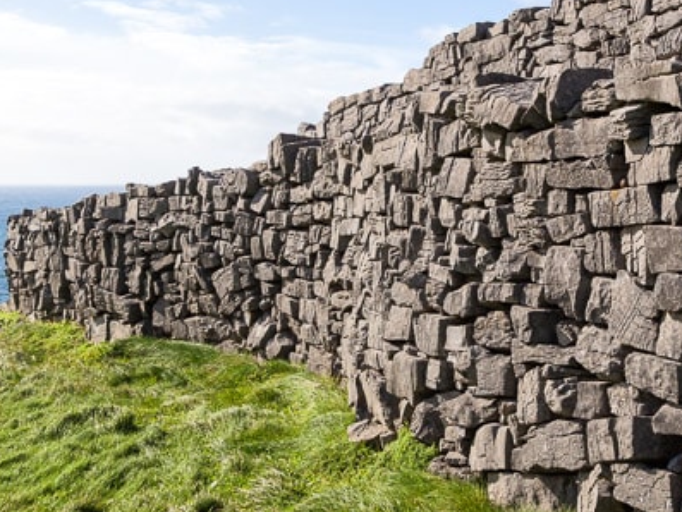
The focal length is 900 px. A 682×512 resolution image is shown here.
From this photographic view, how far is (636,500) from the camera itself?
21.3ft

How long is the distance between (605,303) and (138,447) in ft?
18.5

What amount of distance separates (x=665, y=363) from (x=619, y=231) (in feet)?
3.75

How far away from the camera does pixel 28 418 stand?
39.6ft

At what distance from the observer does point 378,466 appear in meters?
8.75

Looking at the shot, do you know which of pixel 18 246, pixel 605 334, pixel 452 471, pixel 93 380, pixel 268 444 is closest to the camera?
pixel 605 334

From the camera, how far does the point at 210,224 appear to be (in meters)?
15.7

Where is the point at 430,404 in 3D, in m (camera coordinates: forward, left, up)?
(8.77, -0.87, -1.44)

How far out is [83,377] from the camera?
13.8 m

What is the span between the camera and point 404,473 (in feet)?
27.4

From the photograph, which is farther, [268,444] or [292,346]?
[292,346]

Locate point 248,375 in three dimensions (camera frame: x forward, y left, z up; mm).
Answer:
(13126, 1346, -1727)

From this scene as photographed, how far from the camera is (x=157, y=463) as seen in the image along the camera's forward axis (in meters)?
9.75

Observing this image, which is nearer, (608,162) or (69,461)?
(608,162)

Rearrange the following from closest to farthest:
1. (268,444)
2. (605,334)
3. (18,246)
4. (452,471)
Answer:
1. (605,334)
2. (452,471)
3. (268,444)
4. (18,246)

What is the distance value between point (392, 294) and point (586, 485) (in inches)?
136

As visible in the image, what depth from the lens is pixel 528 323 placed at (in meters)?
7.69

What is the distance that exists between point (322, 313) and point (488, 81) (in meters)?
4.75

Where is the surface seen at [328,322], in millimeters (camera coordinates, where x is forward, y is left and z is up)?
(12428, 165, -907)

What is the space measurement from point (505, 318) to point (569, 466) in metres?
1.50

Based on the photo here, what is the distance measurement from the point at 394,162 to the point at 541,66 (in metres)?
5.05

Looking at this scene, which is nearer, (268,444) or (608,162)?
(608,162)

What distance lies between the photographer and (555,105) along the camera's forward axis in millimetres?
7557
